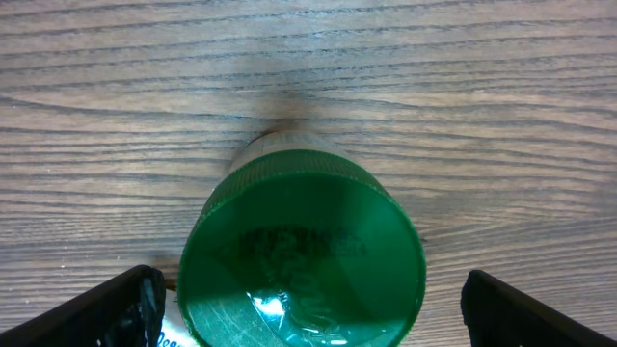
Measure the gap from the fingertips to the round lid at (303, 276). 19 mm
